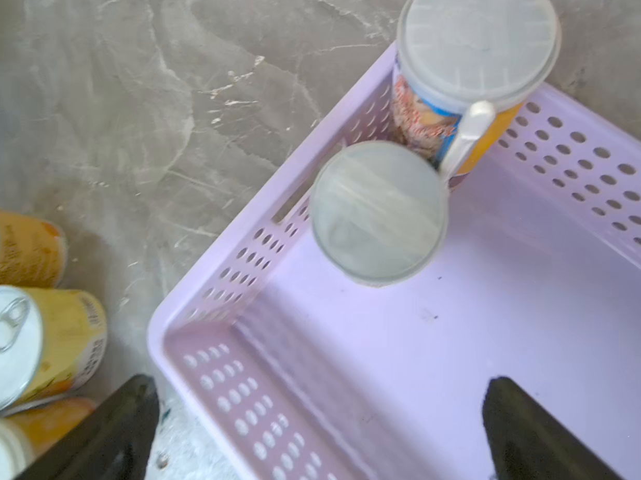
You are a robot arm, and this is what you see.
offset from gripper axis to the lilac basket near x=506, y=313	Right: 13.5 cm, down: 9.2 cm.
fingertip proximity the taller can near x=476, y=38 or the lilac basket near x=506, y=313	The taller can.
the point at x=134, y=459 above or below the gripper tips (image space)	Below.
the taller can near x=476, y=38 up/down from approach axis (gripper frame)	Up: 7.7 cm.
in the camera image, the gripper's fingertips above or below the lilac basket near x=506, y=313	Below.
